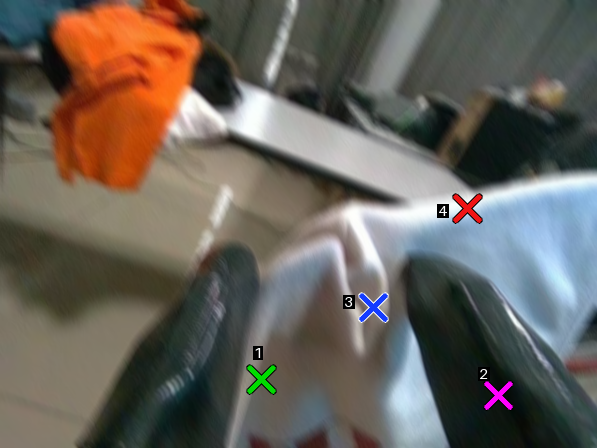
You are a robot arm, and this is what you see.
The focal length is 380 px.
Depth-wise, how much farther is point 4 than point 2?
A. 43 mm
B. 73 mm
A

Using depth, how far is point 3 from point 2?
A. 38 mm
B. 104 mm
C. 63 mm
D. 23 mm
A

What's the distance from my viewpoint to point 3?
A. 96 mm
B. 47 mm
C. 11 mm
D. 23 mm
A

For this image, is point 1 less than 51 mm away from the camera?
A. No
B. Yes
A

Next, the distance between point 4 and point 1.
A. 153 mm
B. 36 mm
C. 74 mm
C

